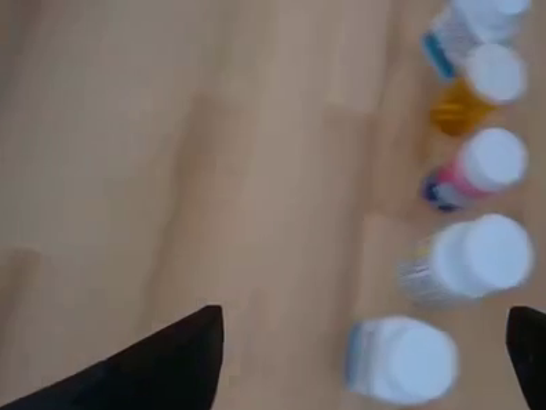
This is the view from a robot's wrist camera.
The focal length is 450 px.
If the items were listed from top to bottom as they appear in the image, would the white cap located at (495, 64) come before the white bottle located at (400, 352)?
[A] no
[B] yes
-> B
If this photo were flipped left-to-right, would the white bottle located at (400, 352) be to the left or right of the white cap located at (495, 64)?
[A] left
[B] right
-> B
Sweeping a sheet leftward across the whole view, which ends up covered first: the white cap located at (495, 64) or the white bottle located at (400, 352)?
[A] the white bottle
[B] the white cap
-> B
